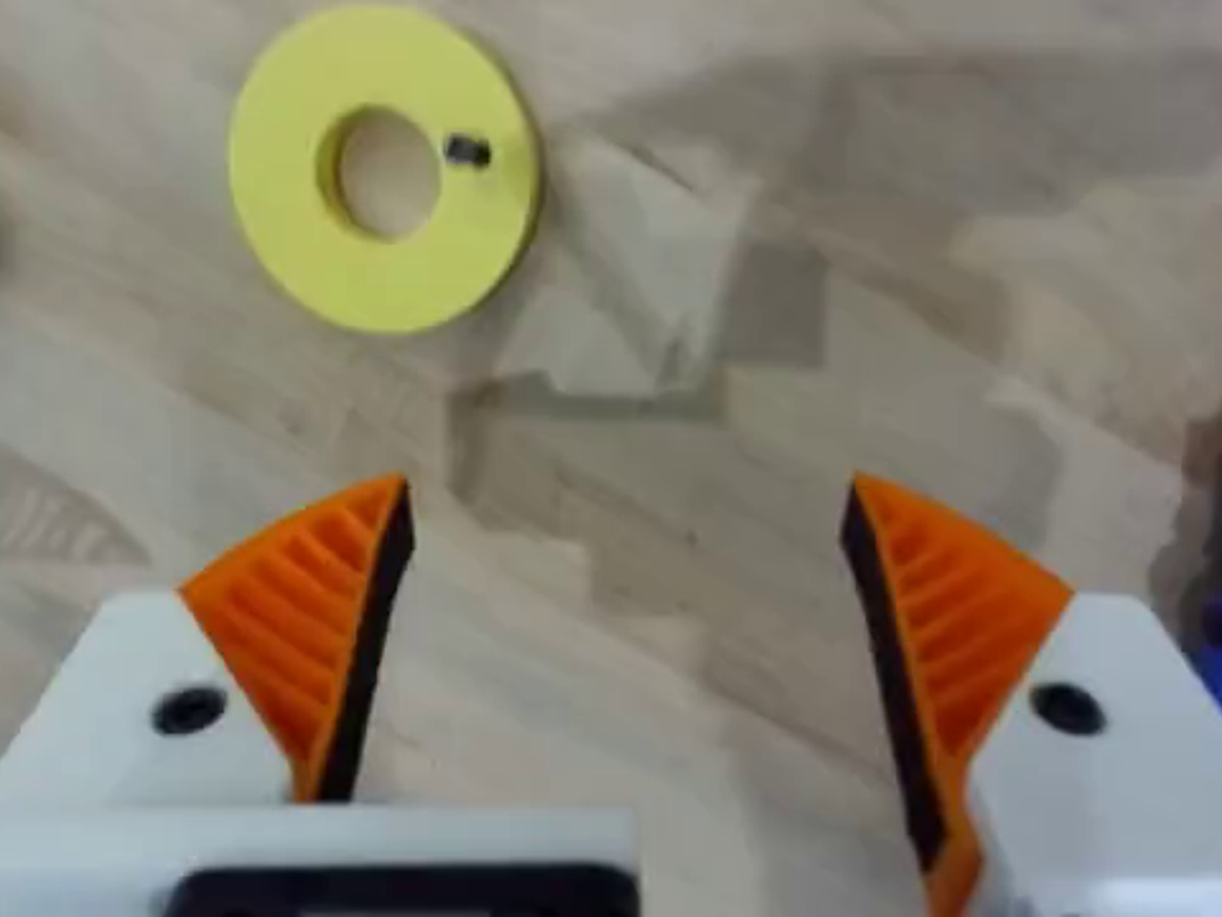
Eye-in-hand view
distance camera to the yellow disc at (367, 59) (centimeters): 25.4
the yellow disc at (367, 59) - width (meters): 0.088
